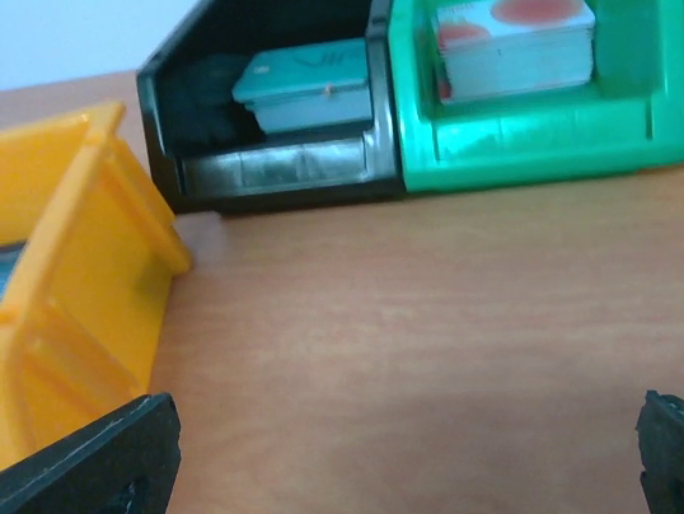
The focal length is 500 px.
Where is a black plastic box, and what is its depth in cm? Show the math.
Pixel: (212, 159)
Edges: (140, 99), (389, 72)
Span in the image = √((389 - 140)² + (99 - 72)²) = 250 px
Real span ≈ 11.7 cm
Distance = focal length × real span / span in the image = 500 × 11.7 / 250 = 23.4 cm
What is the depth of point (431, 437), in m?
0.167
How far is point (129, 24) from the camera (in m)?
0.424
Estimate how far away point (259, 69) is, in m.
0.320
